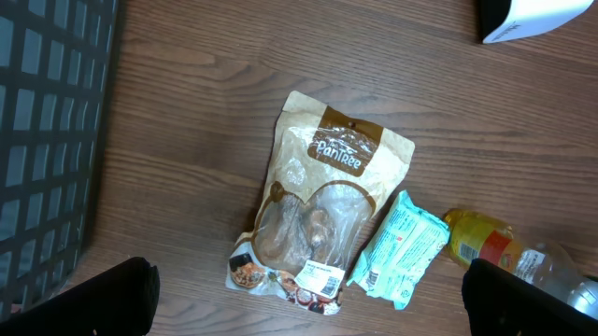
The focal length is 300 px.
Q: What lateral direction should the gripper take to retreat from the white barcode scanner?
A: Left.
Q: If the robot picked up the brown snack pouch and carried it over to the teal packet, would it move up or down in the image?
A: Down.
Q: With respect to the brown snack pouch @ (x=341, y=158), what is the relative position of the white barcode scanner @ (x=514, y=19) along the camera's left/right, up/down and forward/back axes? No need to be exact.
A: Right 6 in / up 5 in / back 2 in.
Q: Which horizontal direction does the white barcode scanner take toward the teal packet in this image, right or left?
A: Left.
